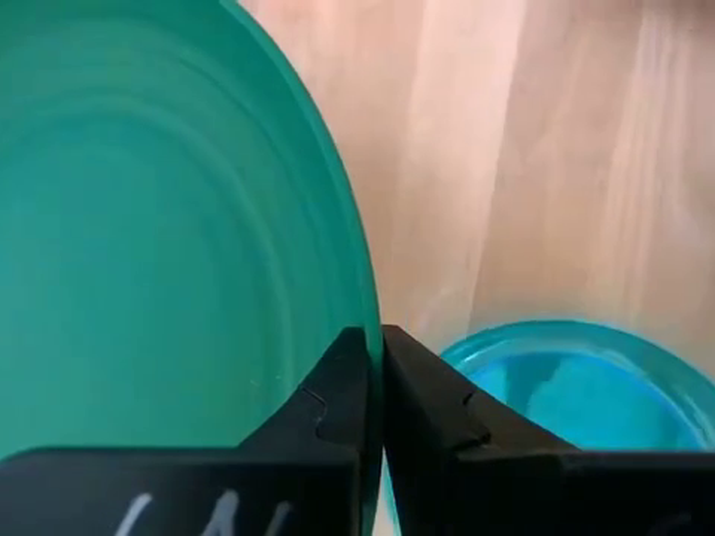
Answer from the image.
The nearer to the camera, of point (496, 295) and point (185, 198), is point (185, 198).
Point (496, 295) and point (462, 381) are 16.9 cm apart.
Behind point (131, 457), at a greater camera distance, sits point (462, 381), by 4.5 cm.
